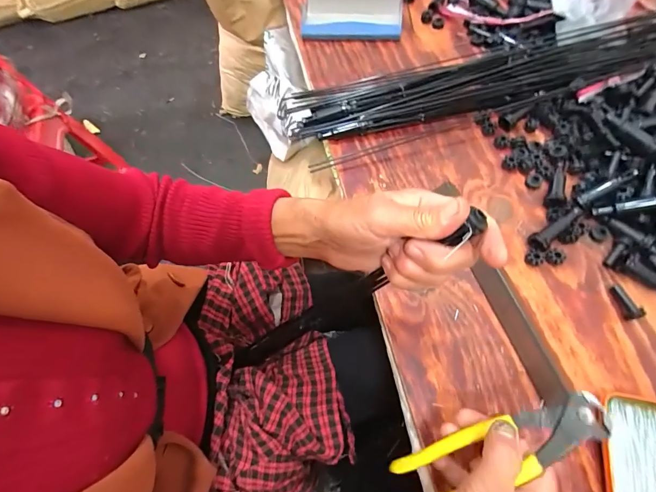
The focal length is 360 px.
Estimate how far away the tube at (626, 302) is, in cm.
37.9
